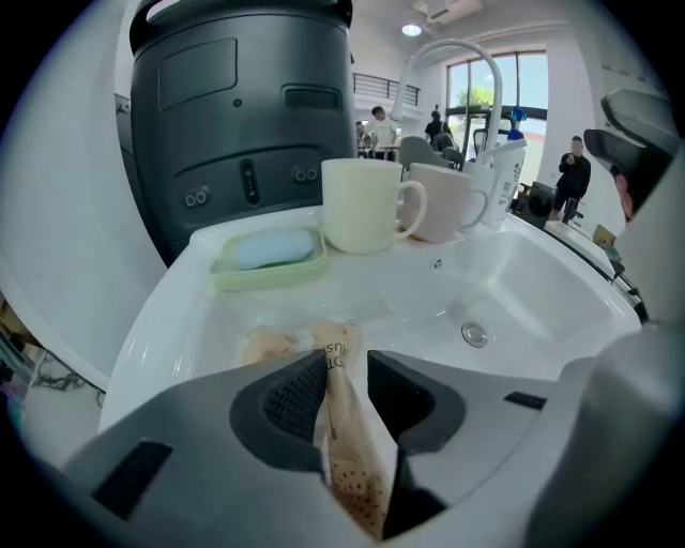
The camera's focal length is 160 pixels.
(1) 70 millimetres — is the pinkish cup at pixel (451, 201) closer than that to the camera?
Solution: No.
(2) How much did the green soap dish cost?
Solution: Can't tell from the photo
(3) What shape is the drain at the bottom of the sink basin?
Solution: Round
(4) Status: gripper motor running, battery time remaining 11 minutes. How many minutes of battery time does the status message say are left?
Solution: The status message says 11 minutes of battery time are left.
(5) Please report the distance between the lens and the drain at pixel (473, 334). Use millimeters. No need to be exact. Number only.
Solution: 256
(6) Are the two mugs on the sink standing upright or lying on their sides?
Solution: Both mugs are standing upright.
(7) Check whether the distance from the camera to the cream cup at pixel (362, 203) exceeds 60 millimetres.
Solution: Yes.
